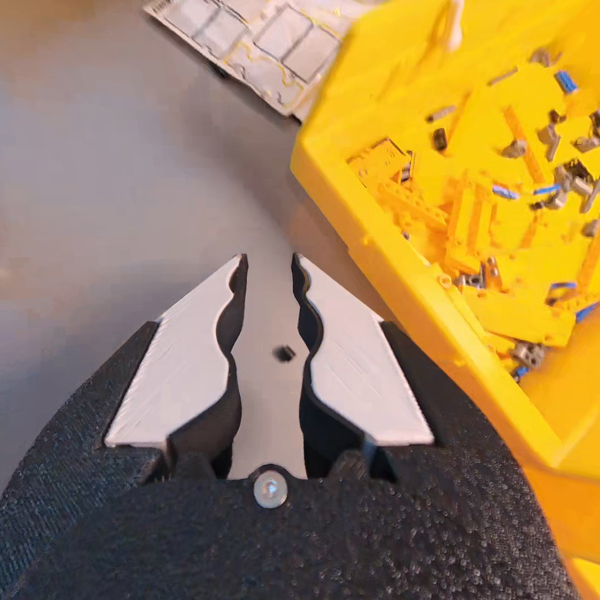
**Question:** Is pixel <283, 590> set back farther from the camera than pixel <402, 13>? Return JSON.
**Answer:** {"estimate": false}

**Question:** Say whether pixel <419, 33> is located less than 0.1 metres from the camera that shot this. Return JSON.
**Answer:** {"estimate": false}

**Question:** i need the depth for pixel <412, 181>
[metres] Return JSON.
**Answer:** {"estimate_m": 0.209}

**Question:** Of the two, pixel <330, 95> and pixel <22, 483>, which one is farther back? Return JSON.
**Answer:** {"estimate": "pixel <330, 95>"}

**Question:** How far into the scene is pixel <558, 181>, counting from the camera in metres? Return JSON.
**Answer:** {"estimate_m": 0.249}

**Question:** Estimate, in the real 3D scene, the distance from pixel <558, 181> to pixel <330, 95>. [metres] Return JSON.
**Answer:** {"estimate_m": 0.214}

